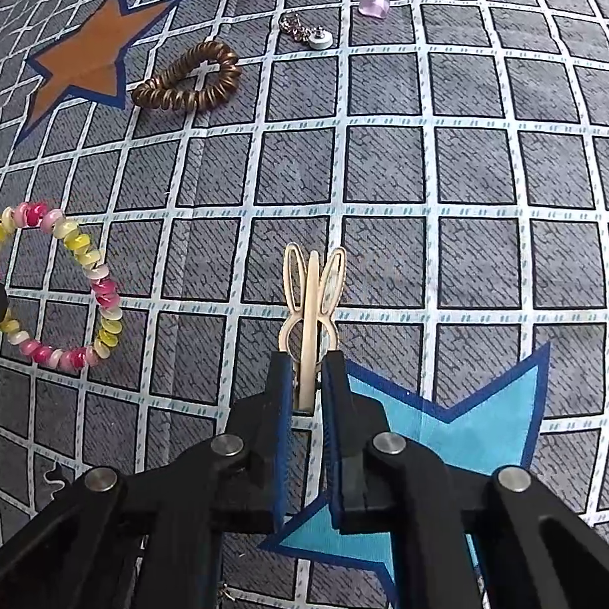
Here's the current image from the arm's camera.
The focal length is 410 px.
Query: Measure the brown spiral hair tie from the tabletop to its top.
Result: 2.1 cm.
